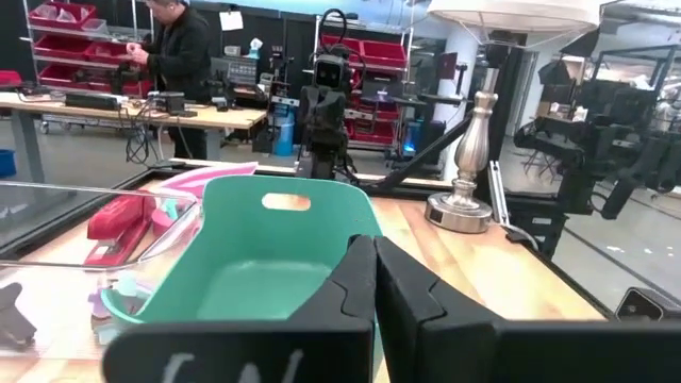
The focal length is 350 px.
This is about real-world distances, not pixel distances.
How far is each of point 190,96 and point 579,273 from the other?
3085mm

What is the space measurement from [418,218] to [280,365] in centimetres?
66.9

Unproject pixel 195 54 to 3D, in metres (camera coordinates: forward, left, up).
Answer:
(2.430, 1.052, 0.997)

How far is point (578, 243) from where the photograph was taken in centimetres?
290.7

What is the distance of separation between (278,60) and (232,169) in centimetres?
480.6

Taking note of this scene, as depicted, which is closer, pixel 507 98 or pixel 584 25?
pixel 584 25

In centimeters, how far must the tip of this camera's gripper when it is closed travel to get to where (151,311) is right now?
22.3

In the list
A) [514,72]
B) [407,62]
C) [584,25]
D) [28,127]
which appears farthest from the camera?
[407,62]

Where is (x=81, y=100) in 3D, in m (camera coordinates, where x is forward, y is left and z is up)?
(1.936, 1.489, 0.538)

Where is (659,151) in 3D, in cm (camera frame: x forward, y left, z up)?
(61.9, -57.4, 7.9)

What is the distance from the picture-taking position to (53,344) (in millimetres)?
300

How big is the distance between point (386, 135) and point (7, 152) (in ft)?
13.81

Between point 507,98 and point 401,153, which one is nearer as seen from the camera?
point 507,98

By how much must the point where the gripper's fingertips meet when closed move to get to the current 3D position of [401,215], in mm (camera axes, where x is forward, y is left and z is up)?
(578, -106, -21)

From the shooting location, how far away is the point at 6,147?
300.2 cm

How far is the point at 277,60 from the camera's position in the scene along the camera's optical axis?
16.312 feet

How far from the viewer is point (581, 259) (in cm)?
262.2

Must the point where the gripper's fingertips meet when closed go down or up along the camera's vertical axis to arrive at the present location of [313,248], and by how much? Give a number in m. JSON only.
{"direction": "down", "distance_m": 0.051}

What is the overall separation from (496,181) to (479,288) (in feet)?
1.14

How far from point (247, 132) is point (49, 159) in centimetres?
267.5

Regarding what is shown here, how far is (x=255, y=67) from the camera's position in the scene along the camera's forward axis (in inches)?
198.84

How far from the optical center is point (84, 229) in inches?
19.66

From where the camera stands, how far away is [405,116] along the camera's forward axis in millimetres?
4792

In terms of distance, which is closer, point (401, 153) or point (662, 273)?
point (662, 273)

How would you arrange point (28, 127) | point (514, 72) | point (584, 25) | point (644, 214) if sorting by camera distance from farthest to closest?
point (644, 214) > point (28, 127) > point (514, 72) > point (584, 25)

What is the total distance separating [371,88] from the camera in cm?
509.6

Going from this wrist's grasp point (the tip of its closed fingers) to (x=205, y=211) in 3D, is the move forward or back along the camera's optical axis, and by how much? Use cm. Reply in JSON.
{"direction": "forward", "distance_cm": 27.7}
